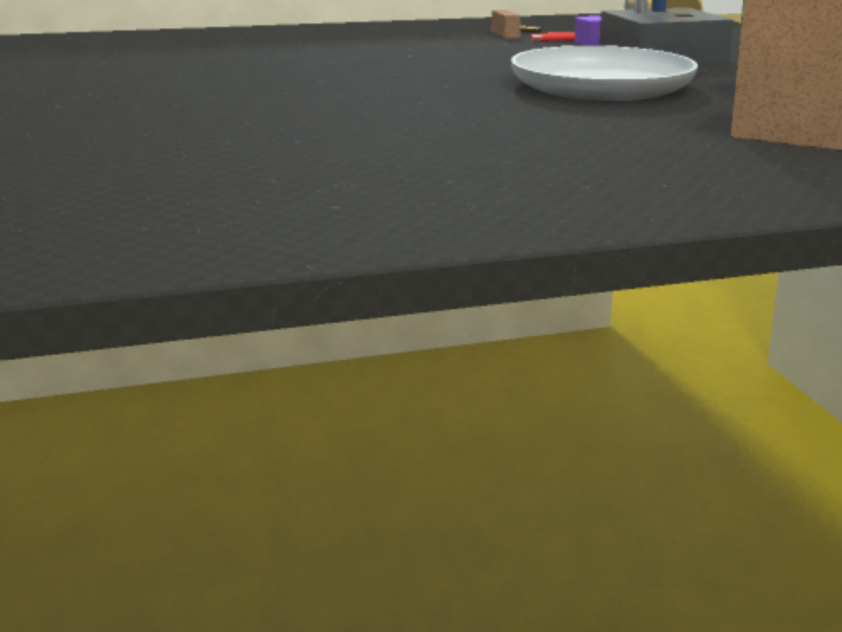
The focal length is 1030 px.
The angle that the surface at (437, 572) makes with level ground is 0 deg.
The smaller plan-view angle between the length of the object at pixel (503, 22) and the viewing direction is 17 deg.
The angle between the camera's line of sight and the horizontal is 24 deg.
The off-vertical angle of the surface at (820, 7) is 0 deg.
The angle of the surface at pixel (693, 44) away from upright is 0 deg.
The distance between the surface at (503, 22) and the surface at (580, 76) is 0.30 m.
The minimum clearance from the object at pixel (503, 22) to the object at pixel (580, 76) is 0.22 m.
